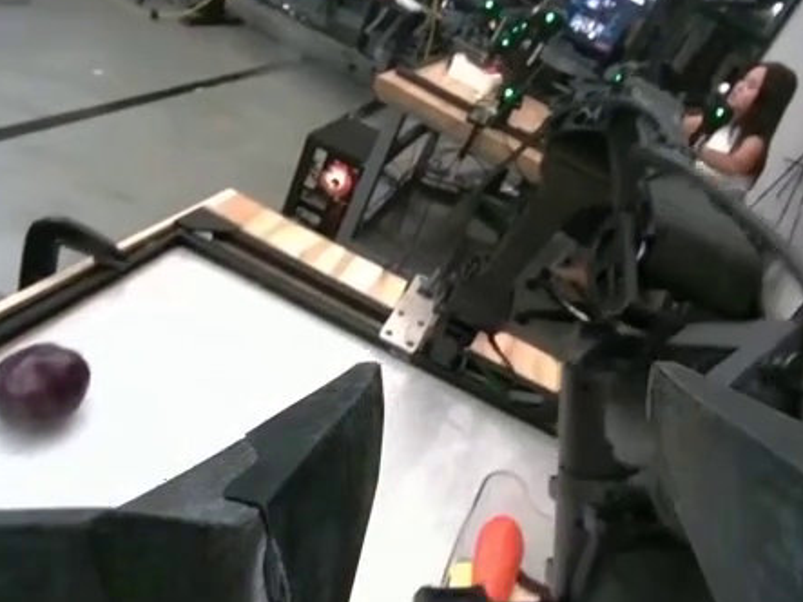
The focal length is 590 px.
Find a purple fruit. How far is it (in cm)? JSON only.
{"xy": [38, 381], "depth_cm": 44.9}
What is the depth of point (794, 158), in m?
4.792
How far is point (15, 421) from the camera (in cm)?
44.8
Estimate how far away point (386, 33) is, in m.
4.720
